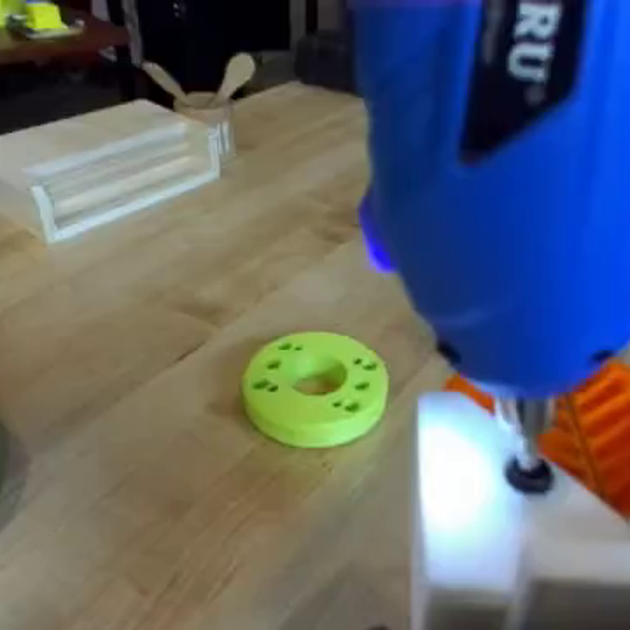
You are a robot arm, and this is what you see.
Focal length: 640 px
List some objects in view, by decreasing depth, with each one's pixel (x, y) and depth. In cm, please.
wooden spoon: [240, 69]; 65.3 cm
lime green disc: [303, 389]; 40.7 cm

